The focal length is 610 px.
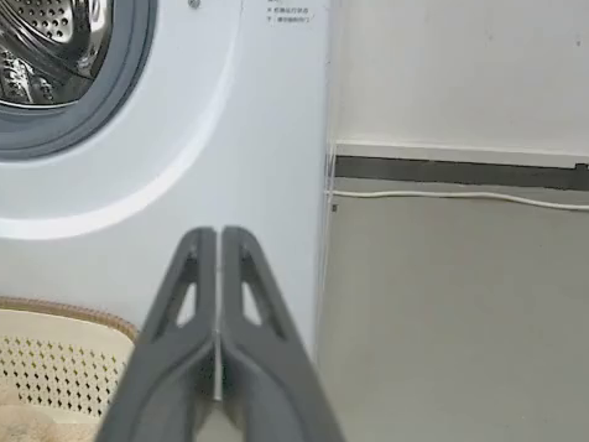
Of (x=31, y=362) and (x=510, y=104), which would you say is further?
(x=510, y=104)

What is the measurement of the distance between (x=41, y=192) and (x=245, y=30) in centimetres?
26.1

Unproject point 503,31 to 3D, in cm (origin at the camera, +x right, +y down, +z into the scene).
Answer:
(30.4, -28.1, 94.5)

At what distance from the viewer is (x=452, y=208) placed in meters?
1.050

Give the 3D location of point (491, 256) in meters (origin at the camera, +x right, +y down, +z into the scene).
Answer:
(0.284, 0.051, 0.945)

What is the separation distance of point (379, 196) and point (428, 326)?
0.315 m

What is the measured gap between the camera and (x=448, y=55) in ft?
3.189

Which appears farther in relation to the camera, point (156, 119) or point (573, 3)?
point (573, 3)

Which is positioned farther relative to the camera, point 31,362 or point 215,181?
point 31,362

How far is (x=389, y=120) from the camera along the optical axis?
104.4 centimetres

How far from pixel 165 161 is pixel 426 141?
0.642 meters

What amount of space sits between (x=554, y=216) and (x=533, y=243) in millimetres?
92

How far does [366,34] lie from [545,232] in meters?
0.409

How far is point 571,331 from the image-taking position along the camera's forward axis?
2.702 ft

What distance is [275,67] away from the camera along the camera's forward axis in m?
0.439

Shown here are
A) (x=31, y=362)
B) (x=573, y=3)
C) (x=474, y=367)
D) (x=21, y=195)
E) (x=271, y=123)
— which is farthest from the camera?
(x=573, y=3)

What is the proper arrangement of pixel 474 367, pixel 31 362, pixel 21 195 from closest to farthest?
1. pixel 21 195
2. pixel 31 362
3. pixel 474 367

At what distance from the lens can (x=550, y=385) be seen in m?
0.751

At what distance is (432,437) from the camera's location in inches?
27.03

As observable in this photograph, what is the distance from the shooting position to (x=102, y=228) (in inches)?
21.43

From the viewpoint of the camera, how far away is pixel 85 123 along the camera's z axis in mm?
506

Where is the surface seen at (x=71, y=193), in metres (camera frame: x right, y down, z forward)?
(-0.207, -0.026, 0.546)

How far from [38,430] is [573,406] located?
57.3 cm
